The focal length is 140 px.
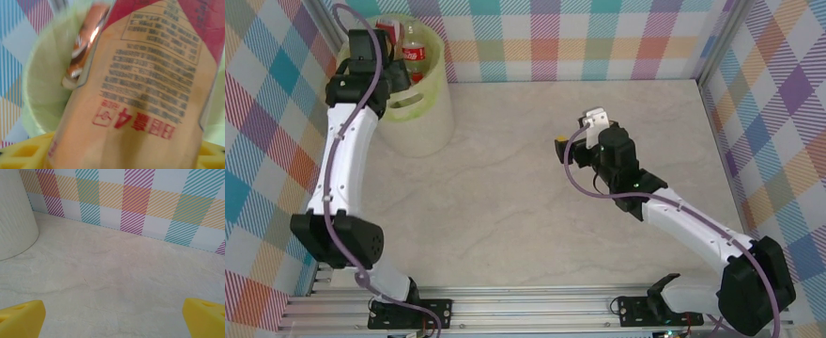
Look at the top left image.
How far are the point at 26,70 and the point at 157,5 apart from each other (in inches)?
6.88

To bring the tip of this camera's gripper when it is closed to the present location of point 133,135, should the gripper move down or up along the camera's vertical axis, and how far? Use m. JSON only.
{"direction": "up", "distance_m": 0.017}

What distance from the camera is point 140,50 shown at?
0.057 meters

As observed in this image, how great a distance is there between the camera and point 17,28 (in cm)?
30.5

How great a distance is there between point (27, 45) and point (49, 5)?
13.1 cm

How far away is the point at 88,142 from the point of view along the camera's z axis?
50 mm

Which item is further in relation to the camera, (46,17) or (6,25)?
(46,17)

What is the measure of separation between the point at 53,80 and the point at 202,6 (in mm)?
224

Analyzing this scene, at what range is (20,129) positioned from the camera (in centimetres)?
39.6

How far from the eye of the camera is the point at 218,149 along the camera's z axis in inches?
2.53

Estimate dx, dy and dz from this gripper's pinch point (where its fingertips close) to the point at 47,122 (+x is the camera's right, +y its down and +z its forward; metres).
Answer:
(-0.074, 0.008, 0.066)

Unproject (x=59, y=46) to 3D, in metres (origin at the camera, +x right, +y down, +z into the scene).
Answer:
(-0.089, -0.067, 0.240)

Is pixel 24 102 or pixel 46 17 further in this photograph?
pixel 46 17

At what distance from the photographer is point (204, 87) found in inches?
2.29

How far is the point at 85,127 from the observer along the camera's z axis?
5.2cm

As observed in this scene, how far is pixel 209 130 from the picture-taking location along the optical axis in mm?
135

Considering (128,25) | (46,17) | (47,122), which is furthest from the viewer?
(46,17)

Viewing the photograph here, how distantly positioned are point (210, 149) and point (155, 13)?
6.7 centimetres

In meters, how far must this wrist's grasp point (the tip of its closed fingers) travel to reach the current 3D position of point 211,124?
0.111

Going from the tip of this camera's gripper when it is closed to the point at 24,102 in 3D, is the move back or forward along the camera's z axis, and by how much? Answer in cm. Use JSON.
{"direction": "forward", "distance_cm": 6.5}

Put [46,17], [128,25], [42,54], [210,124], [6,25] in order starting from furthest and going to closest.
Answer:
[46,17], [6,25], [42,54], [210,124], [128,25]

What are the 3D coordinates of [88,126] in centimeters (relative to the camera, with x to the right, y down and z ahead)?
(-0.8, 1.6, 5.2)

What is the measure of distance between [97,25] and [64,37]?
0.068 metres

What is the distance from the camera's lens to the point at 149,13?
0.060 m

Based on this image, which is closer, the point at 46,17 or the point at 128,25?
the point at 128,25

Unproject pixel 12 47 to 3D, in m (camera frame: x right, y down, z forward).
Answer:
(-0.219, -0.083, 0.306)

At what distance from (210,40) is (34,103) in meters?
0.175
